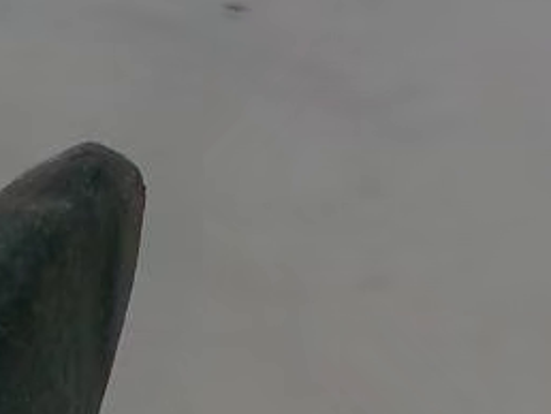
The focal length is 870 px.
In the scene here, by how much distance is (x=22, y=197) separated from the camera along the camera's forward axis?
0.271 feet

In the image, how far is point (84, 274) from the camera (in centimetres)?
8.2

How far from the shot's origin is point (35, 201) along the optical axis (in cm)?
8.1

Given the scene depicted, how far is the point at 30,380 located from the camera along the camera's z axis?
7.1cm

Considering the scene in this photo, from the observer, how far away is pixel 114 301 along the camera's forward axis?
0.307ft

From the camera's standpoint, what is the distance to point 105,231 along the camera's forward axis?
88mm
